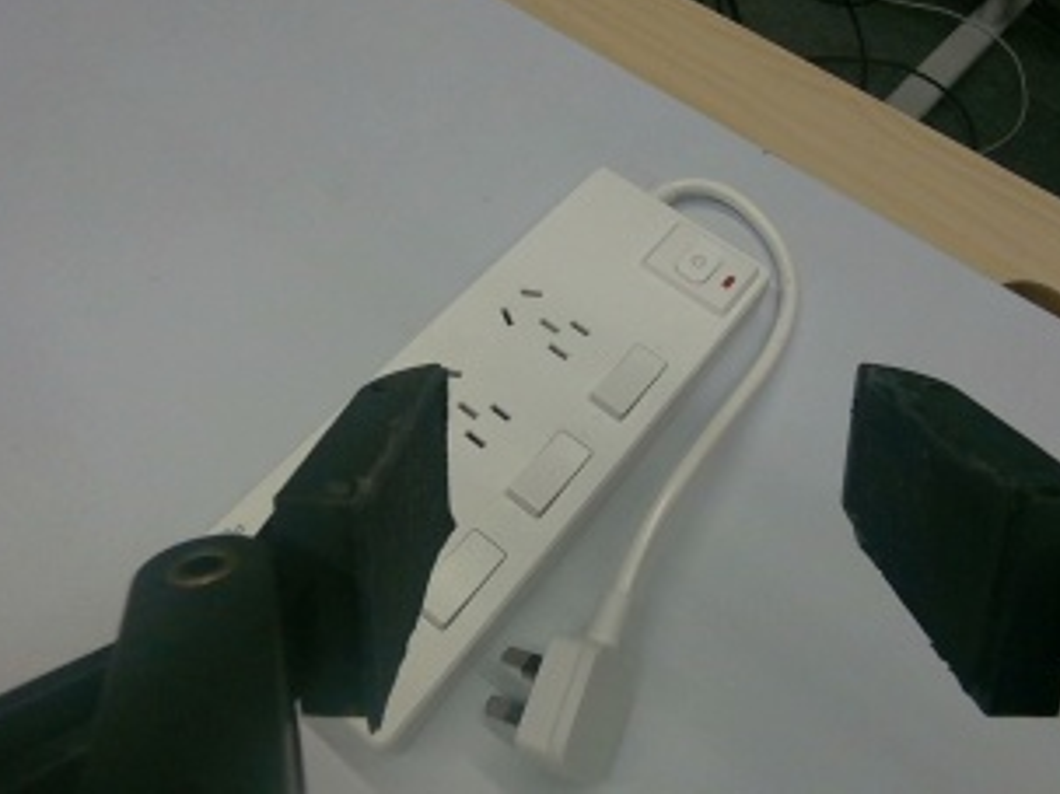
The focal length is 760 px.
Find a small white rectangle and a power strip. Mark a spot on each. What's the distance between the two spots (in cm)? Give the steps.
Small white rectangle: pixel (561, 456), depth ≈ 25.0 cm
Power strip: pixel (582, 330), depth ≈ 27.5 cm
Offset in the image plane ≈ 4.3 cm
Depth offset = 27.5 - 25.0 = 2.5 cm
Distance = √(offset in the image plane² + depth offset²) = √(4.3² + 2.5²) = 5.0 cm
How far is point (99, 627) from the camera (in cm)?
23.7
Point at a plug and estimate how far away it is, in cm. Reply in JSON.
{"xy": [568, 722], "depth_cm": 20.3}
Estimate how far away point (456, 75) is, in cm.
37.1
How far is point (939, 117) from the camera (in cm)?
133.5
